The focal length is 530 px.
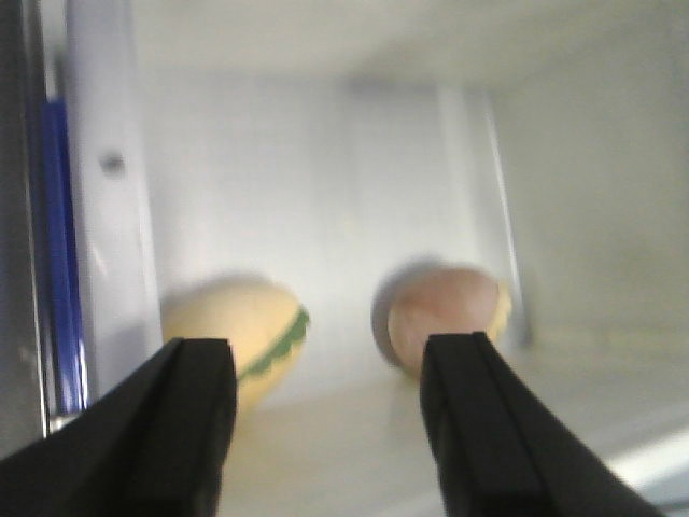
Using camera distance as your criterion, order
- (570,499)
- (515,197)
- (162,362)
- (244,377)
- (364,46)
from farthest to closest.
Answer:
1. (515,197)
2. (364,46)
3. (244,377)
4. (162,362)
5. (570,499)

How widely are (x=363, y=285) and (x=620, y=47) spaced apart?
0.25 metres

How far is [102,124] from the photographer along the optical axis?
16.0 centimetres

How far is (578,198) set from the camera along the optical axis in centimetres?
42.2

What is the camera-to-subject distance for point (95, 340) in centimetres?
15.0

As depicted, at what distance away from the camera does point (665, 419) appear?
27.6 cm

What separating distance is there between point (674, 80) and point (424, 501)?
31.5 cm

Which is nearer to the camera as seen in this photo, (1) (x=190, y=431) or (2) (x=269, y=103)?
(1) (x=190, y=431)

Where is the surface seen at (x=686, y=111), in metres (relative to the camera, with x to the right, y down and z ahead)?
(0.226, -0.079, 0.341)

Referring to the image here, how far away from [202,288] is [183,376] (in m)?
0.29

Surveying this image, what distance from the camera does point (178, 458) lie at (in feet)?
0.25

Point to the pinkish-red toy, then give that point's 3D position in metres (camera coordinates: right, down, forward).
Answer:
[441,317], at (0.079, 0.060, 0.384)

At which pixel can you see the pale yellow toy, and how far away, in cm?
(242, 335), 31.5 cm

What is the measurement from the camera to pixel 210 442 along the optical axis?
0.08 metres

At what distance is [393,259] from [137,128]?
30.5 centimetres

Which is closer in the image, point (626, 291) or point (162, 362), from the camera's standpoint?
point (162, 362)

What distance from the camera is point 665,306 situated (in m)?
0.37

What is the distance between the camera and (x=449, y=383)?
93 mm

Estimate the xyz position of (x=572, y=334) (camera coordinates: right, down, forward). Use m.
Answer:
(0.196, 0.082, 0.437)
